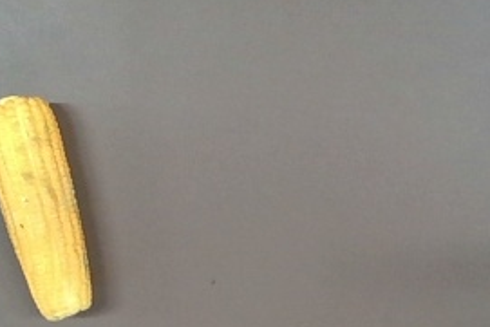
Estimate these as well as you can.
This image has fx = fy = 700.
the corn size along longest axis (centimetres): 15
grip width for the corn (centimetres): 5
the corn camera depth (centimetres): 46
